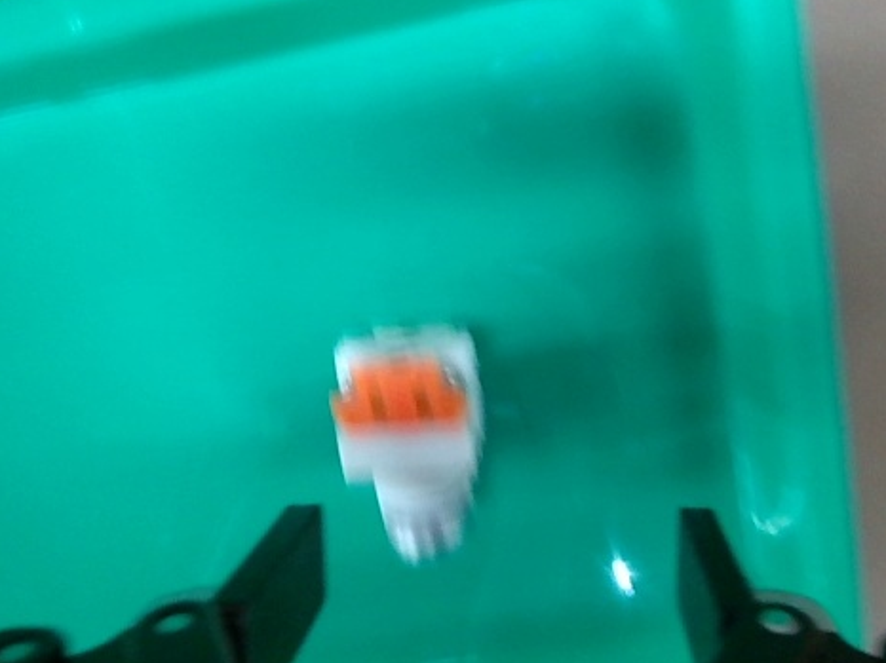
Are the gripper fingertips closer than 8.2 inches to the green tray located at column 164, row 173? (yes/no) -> yes
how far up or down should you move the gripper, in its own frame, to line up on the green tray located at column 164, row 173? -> up: 3.2 inches
